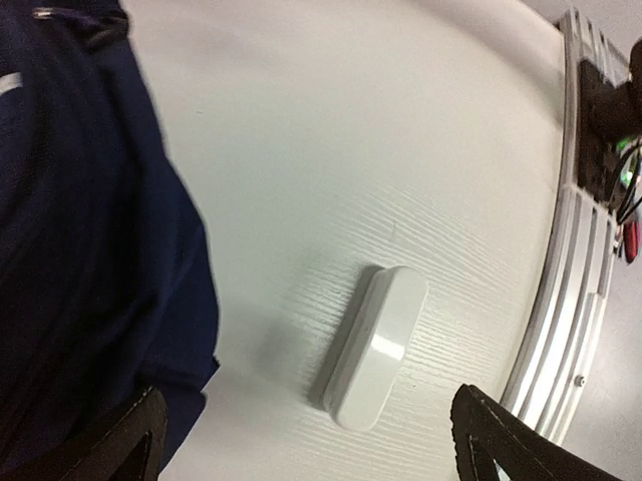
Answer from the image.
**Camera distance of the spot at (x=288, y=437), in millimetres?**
Approximately 204mm.

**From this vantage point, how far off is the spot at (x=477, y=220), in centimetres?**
Approximately 25.2cm.

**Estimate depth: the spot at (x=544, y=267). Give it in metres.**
Approximately 0.256m.

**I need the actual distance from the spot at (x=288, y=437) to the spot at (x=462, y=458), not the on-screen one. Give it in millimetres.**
Approximately 154mm.

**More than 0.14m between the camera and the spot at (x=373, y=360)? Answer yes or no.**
Yes.

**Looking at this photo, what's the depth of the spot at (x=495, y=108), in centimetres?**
Approximately 27.5cm.

